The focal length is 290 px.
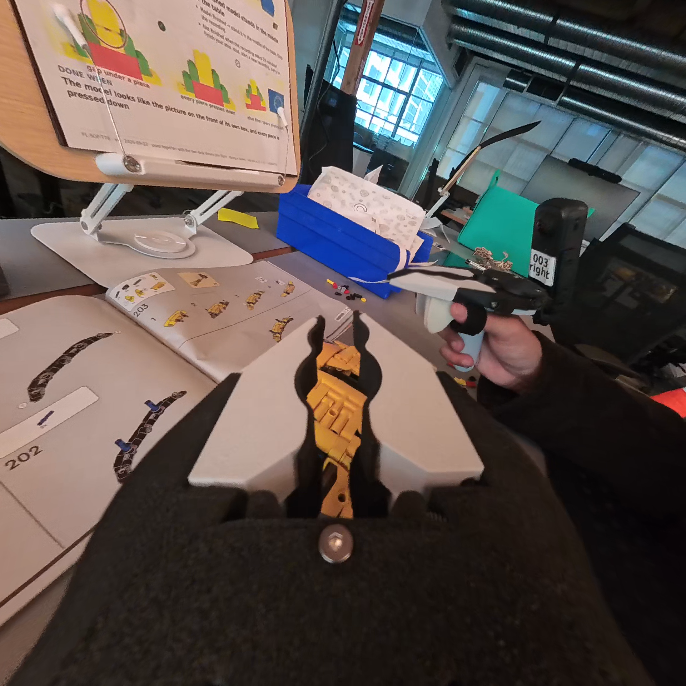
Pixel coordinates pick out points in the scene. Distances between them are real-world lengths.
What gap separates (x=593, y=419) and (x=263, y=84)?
1.806 feet

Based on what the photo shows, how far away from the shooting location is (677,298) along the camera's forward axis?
3.004 feet

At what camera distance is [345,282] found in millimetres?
544

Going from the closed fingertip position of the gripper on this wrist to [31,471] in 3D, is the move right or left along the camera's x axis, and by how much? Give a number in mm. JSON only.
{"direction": "left", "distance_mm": 179}

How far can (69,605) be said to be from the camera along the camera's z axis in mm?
46

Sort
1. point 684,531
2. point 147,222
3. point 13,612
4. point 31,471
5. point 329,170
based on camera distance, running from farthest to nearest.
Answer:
point 329,170, point 147,222, point 684,531, point 31,471, point 13,612

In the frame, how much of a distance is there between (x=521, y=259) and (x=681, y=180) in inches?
256.49

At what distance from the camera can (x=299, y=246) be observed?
0.581 m

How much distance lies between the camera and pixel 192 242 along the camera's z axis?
1.480 feet

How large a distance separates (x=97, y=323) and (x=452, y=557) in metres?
0.304

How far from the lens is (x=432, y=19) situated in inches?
167.49

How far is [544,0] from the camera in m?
3.665

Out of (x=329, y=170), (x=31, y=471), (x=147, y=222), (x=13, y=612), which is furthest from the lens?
(x=329, y=170)

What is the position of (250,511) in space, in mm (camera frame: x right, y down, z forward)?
(-19, 35, 60)

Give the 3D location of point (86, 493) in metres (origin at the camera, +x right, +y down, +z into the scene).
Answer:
(-0.149, 0.087, 0.167)

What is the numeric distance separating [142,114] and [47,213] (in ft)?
6.072

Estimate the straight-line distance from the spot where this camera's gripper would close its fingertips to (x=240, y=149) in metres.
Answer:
0.310

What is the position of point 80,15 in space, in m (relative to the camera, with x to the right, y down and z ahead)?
(-0.190, -0.237, 0.208)

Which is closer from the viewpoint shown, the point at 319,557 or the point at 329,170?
the point at 319,557

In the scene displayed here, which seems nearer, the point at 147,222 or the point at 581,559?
the point at 581,559

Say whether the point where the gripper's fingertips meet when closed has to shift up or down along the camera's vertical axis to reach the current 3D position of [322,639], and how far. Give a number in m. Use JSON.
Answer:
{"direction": "down", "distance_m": 0.055}

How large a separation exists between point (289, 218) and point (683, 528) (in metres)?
0.670

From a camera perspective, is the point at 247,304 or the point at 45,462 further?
the point at 247,304

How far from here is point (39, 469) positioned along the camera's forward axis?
168mm

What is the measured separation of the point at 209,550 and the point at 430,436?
5.2 cm

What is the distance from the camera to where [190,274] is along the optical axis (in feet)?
1.149

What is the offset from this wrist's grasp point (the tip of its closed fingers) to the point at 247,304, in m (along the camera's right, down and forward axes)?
(-0.123, -0.035, 0.215)
